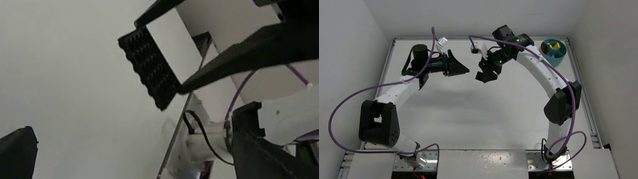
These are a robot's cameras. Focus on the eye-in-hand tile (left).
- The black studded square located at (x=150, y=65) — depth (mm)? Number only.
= 223
